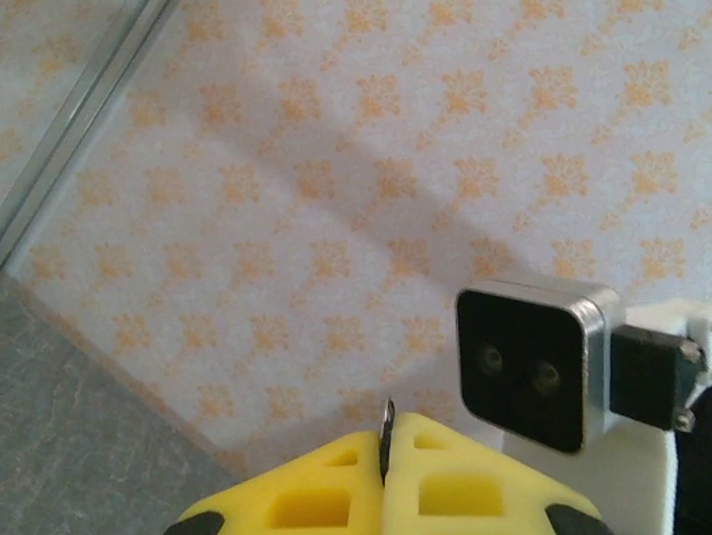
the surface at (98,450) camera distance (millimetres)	577
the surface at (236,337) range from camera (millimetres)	684
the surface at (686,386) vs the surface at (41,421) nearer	surface at (686,386)
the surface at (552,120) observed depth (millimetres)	562
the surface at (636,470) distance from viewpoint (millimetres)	153
